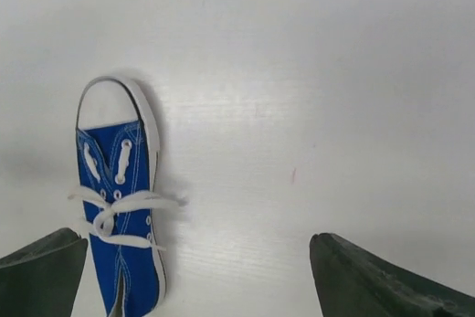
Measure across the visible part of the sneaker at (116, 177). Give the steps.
Real span ~ 24.0 cm
Endpoints: (92, 81), (151, 310)
Apparent span = sqrt((151 - 92)**2 + (310 - 81)**2) = 236 px
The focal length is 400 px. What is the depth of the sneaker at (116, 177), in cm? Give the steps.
Distance = focal length * real span / apparent span = 400 * 24.0 / 236 = 40.7 cm
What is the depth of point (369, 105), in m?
0.36
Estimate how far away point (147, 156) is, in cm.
38.7
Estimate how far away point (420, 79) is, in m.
0.34
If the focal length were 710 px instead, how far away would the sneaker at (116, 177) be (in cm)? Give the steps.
Distance = focal length * real span / apparent span = 710 * 24.0 / 236 = 72.2 cm
